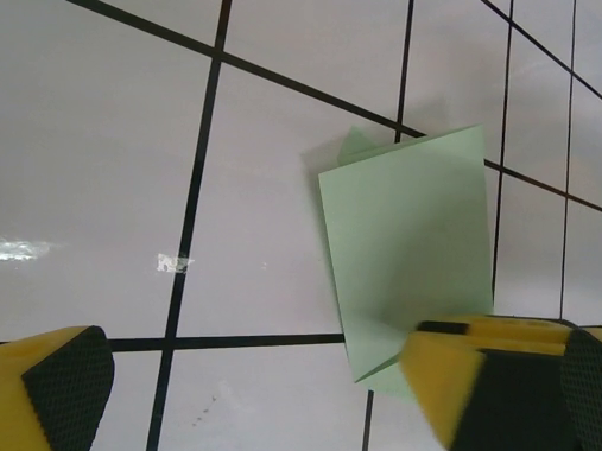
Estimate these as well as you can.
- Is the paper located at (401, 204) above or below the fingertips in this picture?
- above
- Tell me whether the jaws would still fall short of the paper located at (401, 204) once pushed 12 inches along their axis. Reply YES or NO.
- NO
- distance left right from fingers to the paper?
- right: 1.2 inches
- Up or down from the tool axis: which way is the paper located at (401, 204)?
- down
